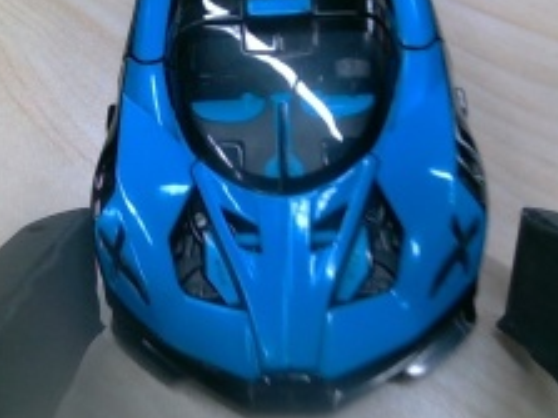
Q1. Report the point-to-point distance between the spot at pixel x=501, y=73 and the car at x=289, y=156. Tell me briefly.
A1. It comes to 67 mm.

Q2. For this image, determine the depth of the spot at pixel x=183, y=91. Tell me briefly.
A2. 100 mm.

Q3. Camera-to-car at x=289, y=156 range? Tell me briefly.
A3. About 95 mm.

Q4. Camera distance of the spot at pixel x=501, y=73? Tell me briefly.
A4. Looks like 132 mm.

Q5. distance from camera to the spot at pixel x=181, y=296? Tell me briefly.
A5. The spot at pixel x=181, y=296 sits about 90 mm away.

